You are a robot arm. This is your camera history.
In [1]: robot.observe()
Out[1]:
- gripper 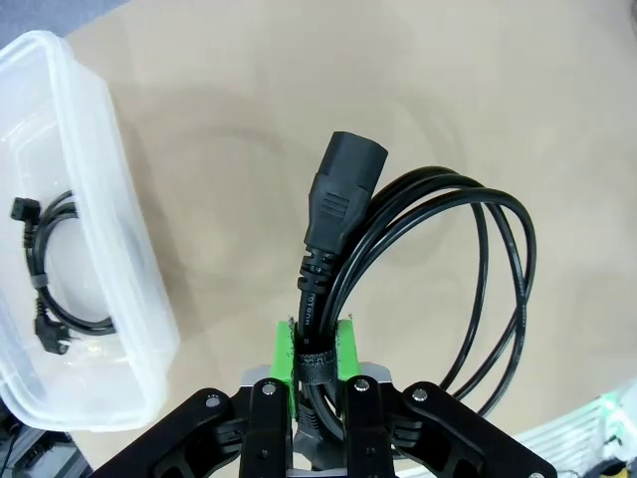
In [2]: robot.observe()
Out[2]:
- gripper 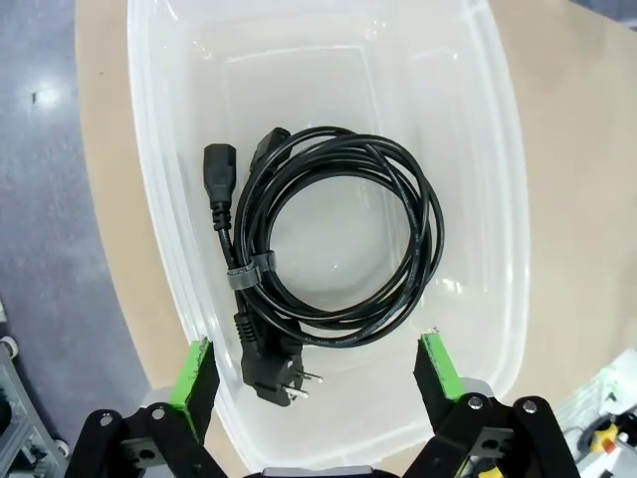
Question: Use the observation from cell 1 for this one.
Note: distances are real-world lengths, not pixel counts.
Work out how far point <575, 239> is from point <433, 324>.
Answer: approximately 18.8 centimetres

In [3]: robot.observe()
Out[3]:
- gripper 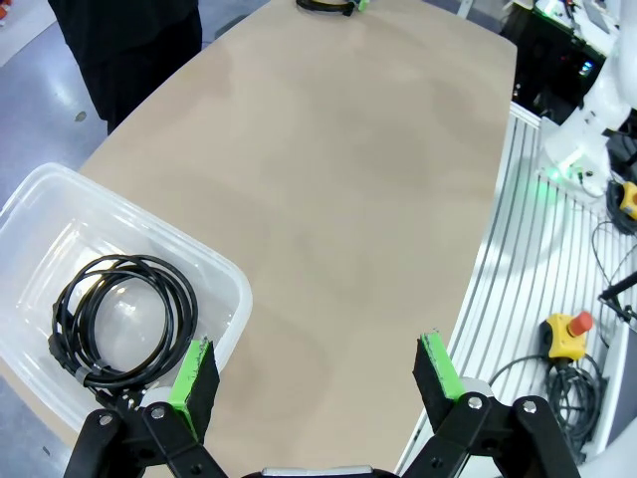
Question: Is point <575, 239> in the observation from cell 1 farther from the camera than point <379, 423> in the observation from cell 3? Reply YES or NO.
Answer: NO

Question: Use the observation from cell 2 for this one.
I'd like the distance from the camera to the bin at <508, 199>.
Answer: approximately 21.0 centimetres

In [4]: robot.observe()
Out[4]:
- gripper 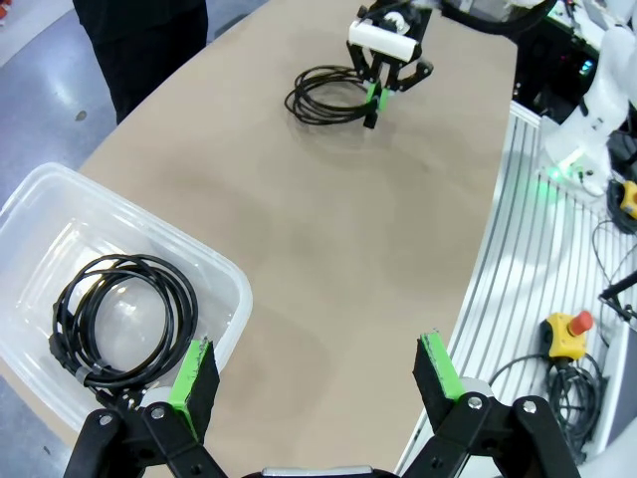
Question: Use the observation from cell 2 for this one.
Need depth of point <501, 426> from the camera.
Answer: approximately 8.7 centimetres

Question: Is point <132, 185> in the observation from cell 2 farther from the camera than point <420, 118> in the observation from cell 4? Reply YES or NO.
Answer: NO

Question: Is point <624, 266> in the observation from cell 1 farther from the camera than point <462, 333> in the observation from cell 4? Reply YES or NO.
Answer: NO

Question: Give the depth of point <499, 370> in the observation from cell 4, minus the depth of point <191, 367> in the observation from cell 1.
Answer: 19.7 centimetres

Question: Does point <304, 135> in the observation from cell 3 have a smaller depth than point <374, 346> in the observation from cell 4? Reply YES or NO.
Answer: NO

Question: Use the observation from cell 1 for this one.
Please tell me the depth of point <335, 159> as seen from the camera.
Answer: approximately 13.1 centimetres

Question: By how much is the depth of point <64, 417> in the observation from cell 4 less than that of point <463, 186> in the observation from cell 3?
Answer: 29.6 centimetres

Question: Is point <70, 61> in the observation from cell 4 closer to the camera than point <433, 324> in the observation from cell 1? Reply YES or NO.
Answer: NO

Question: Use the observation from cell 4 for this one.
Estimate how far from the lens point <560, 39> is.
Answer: approximately 130.8 centimetres

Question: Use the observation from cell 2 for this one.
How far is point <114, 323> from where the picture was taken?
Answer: approximately 106.1 centimetres

